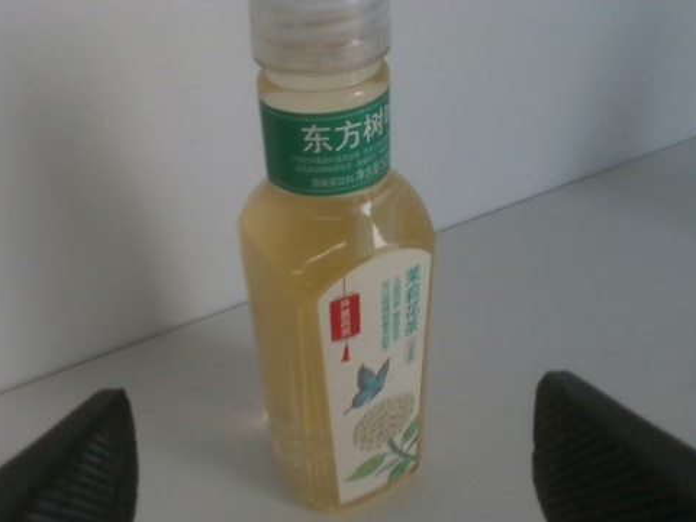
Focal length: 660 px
Measured from the camera, the tea bottle seen at (340,306) is 8.5 inches away.
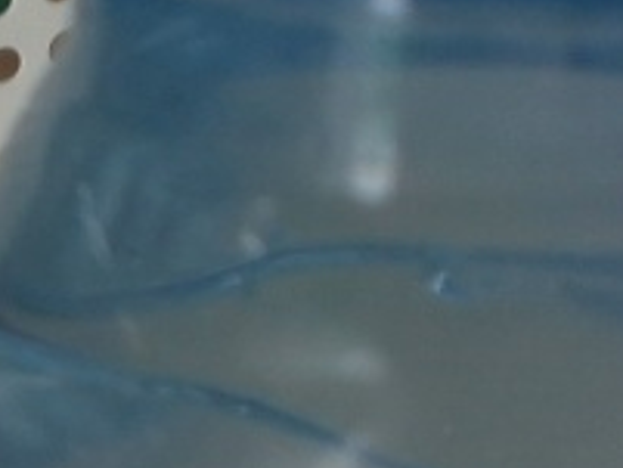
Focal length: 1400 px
Measured from the camera, pixel (314,162) is 14.5 inches away.
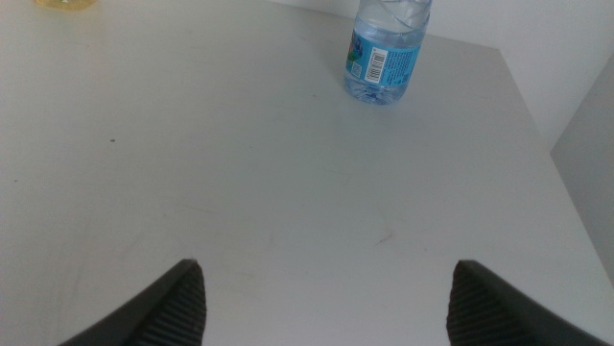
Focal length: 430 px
Measured from the camera, pixel (481,33) is 22.7 inches away.
